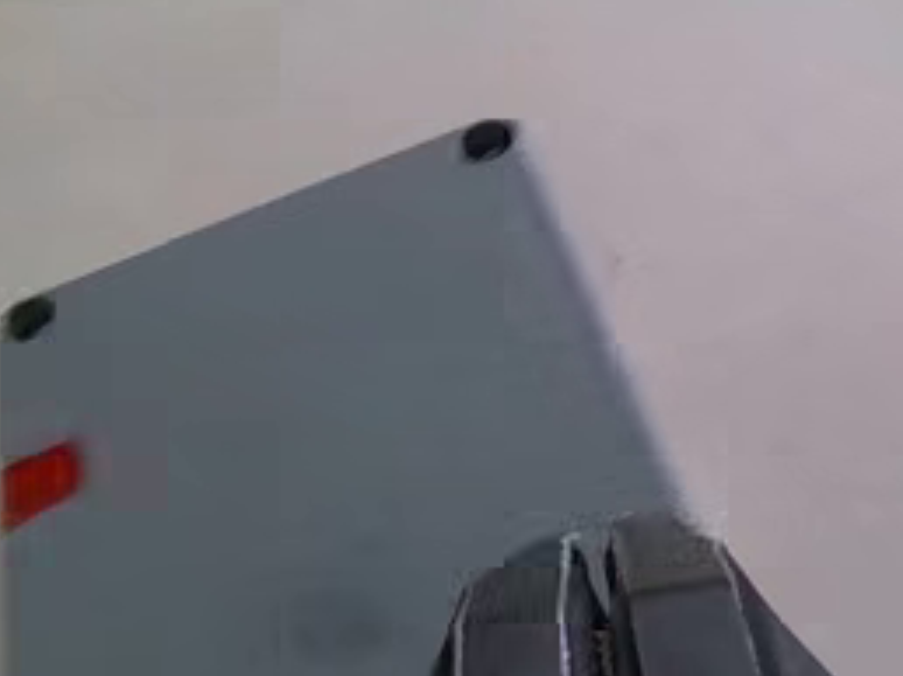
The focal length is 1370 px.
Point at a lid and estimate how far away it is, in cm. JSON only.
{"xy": [313, 460], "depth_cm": 13.5}
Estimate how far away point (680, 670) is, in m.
0.07
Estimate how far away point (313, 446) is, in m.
0.14
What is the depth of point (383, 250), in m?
0.15
